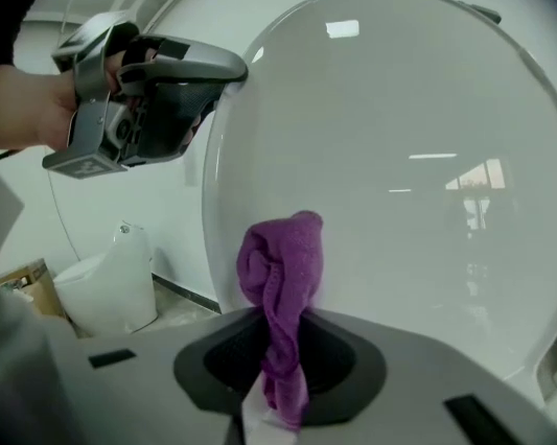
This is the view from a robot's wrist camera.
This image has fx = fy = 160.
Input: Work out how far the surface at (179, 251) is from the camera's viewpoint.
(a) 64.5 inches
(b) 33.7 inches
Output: b
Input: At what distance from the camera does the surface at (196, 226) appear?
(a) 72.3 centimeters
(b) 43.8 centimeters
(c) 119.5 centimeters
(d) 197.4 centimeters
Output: a
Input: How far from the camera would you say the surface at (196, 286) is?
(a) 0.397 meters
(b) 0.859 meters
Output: b
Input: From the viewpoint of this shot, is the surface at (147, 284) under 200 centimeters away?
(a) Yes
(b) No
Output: a
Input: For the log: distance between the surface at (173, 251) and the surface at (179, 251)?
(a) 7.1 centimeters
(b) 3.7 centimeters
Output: a
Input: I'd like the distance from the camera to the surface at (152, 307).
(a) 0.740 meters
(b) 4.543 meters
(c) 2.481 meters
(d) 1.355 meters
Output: a
